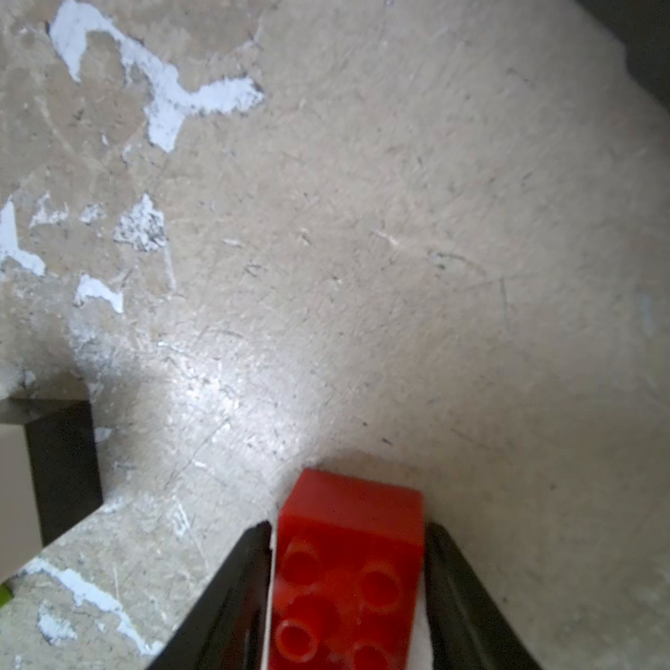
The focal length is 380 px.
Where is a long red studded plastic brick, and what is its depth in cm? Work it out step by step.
Pixel: (352, 524)
Endpoints: (276, 568), (418, 578)
Size in pixels = sqrt((418 - 276)^2 + (578 - 568)^2) = 142 px
True size ≈ 3.0 cm
Depth = focal length * true size / size in pixels = 380 * 3.0 / 142 = 8.0 cm
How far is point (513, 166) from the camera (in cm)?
8.2
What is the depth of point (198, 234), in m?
0.098
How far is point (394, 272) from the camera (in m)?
0.090
